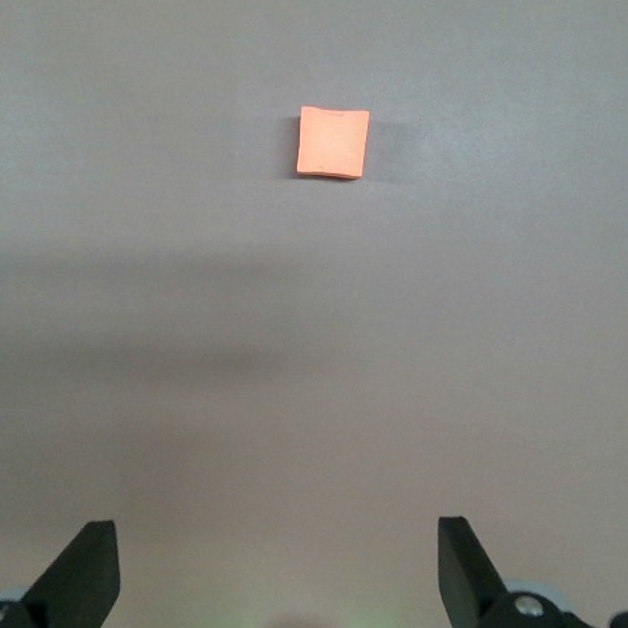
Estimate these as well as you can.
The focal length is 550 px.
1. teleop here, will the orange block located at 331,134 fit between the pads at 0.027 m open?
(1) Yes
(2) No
2
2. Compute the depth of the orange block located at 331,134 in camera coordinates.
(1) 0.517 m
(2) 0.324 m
1
